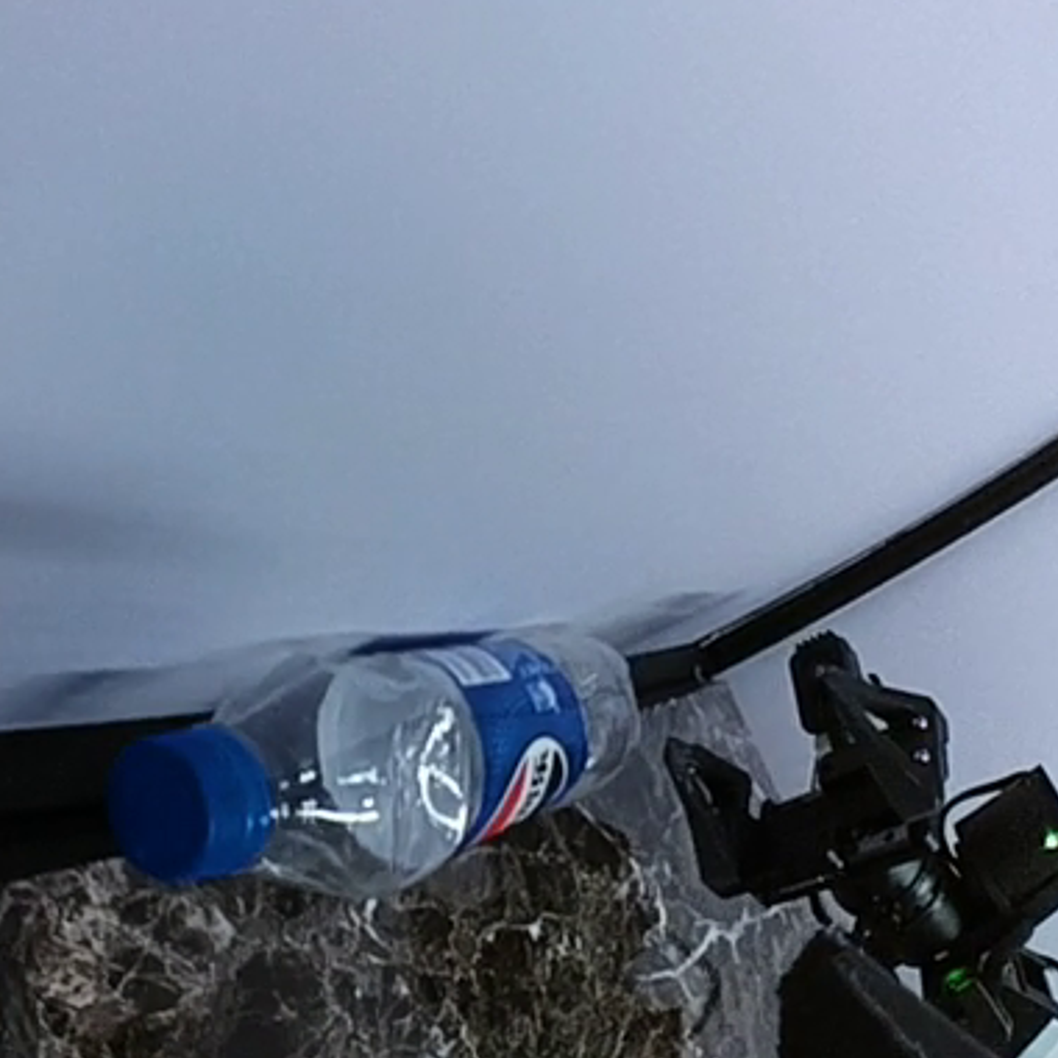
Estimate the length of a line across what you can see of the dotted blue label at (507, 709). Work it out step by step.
Actual size ≈ 5.4 cm
Edges: (489, 640), (534, 810)
Apparent size = √((534 − 489)² + (810 − 640)²) = 176 px
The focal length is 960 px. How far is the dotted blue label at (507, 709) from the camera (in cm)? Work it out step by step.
Depth = focal length × actual size / apparent size = 960 × 5.4 / 176 = 29.5 cm
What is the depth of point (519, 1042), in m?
0.276
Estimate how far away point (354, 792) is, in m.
0.204
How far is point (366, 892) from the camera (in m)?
0.211
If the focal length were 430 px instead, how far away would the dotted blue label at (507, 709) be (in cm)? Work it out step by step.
Depth = focal length × actual size / apparent size = 430 × 5.4 / 176 = 13.2 cm
